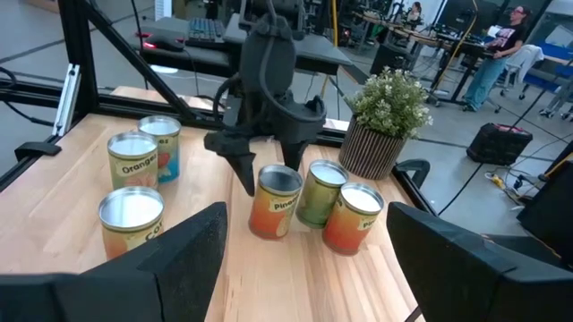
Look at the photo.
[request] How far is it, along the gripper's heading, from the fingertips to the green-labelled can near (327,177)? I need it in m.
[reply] Close to 0.327 m.
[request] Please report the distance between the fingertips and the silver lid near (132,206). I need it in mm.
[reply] Something like 285 mm.
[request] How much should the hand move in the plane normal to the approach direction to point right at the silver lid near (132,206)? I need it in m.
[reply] To center the silver lid near (132,206) on the tool axis, the gripper moves 0.184 m to the left and 0.105 m down.
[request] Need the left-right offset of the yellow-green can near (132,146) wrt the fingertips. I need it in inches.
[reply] It's 9.1 in to the left.
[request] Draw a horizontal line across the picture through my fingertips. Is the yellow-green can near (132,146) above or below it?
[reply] In the picture, the yellow-green can near (132,146) is above the fingertips.
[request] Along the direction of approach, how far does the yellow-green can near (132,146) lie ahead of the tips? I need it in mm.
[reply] Approximately 300 mm.
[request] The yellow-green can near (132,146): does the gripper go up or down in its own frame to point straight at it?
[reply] To aim directly at the yellow-green can near (132,146), the end effector must shift, in its own frame, down.
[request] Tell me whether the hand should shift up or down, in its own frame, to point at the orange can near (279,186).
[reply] In the end effector's frame, pointing straight at the orange can near (279,186) requires the gripper to move down.
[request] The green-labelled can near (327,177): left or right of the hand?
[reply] It's right for the green-labelled can near (327,177).
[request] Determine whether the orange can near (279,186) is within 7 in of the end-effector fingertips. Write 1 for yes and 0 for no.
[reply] 0
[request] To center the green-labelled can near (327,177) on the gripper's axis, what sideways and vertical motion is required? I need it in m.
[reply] Move 0.056 m to the right and 0.129 m down.
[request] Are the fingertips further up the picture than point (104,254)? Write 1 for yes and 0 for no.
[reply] 1.
